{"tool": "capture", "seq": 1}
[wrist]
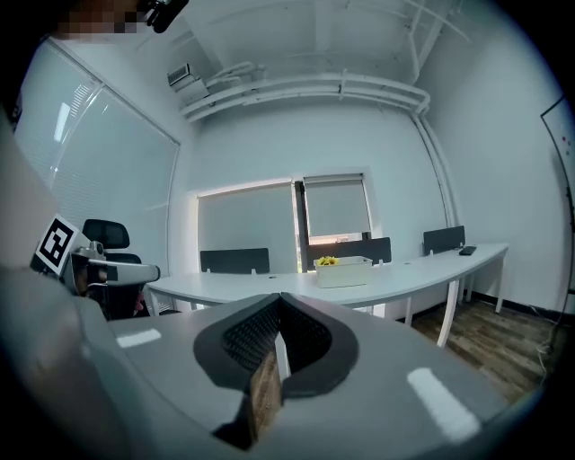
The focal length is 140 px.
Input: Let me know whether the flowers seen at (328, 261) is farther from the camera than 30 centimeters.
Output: yep
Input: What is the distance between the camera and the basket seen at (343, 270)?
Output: approx. 73 centimeters
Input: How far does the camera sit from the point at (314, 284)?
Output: approx. 84 centimeters
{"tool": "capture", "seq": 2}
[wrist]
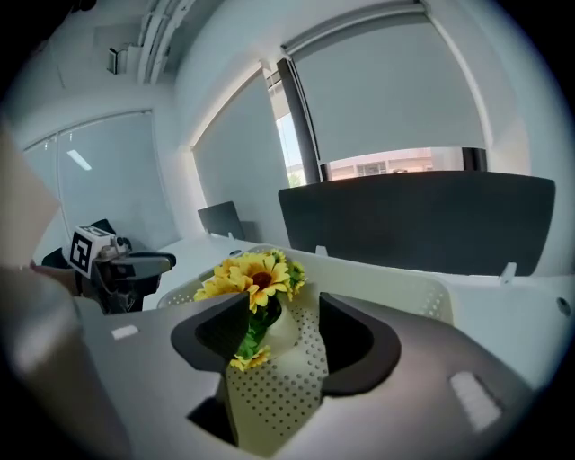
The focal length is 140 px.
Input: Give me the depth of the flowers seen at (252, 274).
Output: approx. 19 centimeters
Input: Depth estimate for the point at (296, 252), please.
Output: approx. 24 centimeters
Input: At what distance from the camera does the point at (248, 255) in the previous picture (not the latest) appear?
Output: approx. 125 centimeters
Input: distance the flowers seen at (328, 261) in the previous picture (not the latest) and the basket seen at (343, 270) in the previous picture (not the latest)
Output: approx. 13 centimeters
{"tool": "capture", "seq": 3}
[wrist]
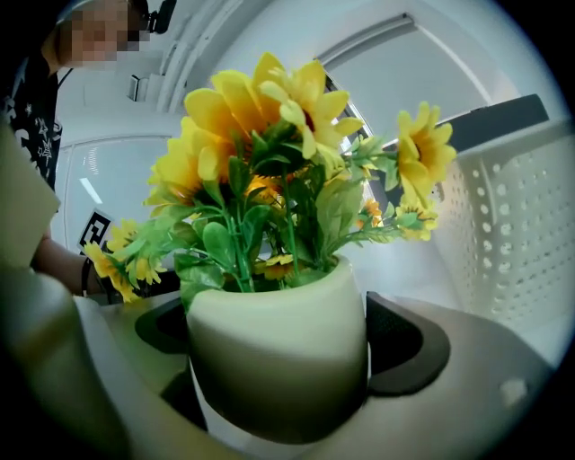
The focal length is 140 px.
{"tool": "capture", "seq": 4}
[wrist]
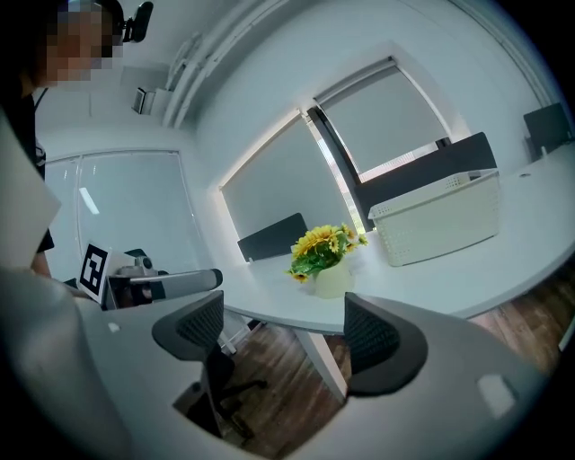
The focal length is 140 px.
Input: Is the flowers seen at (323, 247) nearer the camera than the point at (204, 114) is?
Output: yep
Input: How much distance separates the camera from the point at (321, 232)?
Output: approx. 33 centimeters
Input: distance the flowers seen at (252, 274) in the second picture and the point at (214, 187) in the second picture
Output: approx. 121 centimeters
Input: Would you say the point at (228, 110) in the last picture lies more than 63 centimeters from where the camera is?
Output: yep
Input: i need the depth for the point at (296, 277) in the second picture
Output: approx. 21 centimeters
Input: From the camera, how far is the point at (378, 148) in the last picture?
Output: approx. 68 centimeters
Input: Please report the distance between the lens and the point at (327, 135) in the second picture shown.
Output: approx. 48 centimeters
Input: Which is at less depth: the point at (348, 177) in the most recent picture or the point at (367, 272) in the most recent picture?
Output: the point at (367, 272) in the most recent picture
